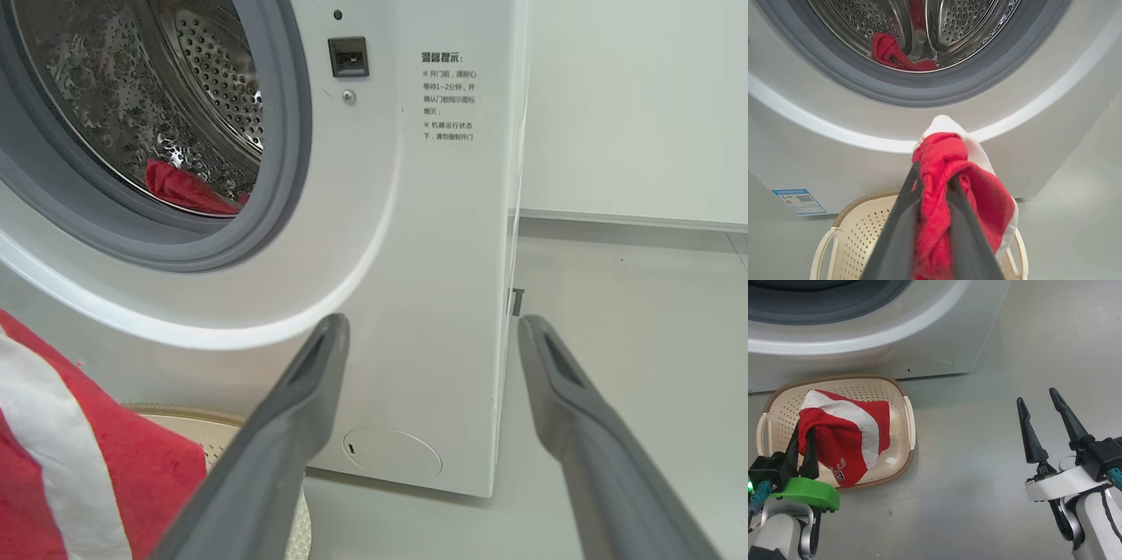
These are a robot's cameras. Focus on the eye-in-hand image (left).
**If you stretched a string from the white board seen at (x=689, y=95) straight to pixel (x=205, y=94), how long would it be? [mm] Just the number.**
747

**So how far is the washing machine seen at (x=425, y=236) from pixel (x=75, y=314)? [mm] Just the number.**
366

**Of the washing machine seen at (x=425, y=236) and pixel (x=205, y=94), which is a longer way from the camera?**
pixel (x=205, y=94)

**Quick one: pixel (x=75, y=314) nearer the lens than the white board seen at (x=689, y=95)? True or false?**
True

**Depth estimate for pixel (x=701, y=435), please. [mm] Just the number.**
492

